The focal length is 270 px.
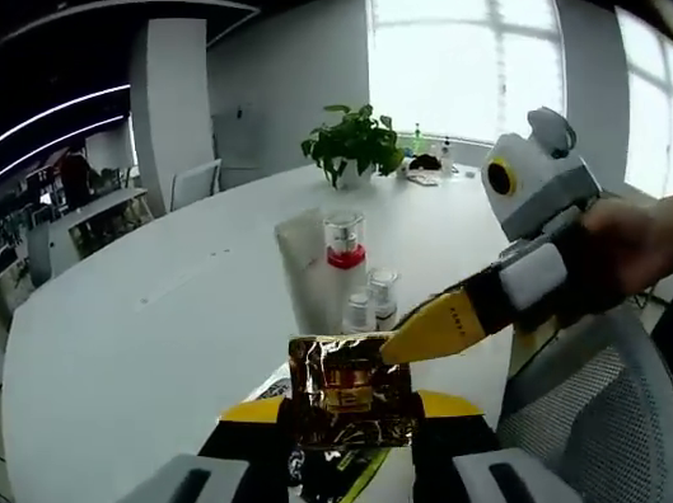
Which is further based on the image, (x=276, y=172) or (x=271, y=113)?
(x=276, y=172)

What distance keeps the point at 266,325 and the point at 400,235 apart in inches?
15.25

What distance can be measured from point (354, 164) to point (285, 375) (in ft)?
2.725

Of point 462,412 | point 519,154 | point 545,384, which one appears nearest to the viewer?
point 462,412

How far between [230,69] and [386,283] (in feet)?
12.606

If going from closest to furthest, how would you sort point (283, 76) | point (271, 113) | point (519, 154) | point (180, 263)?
point (519, 154), point (180, 263), point (283, 76), point (271, 113)

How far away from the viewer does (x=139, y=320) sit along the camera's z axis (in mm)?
384

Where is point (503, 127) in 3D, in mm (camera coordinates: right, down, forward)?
(1395, -1090, 1793)

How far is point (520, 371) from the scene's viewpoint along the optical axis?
0.796 ft

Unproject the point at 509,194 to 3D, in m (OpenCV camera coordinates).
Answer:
(0.115, -0.040, 0.151)

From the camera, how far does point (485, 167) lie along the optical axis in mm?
167

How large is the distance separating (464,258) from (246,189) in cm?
100.1

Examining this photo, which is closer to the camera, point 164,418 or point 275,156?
point 164,418

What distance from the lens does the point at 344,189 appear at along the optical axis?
3.389 feet

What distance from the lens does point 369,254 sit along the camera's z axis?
0.550 meters

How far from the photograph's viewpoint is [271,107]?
9.082ft

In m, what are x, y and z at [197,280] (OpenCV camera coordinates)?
(-0.284, 0.054, 0.497)

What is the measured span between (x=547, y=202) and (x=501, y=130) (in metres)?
2.351

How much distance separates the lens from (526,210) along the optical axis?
142 mm

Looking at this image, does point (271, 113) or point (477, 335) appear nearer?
point (477, 335)

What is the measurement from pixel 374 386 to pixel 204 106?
128.19 inches

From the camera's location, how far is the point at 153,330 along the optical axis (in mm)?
363

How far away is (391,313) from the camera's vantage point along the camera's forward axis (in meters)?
0.261
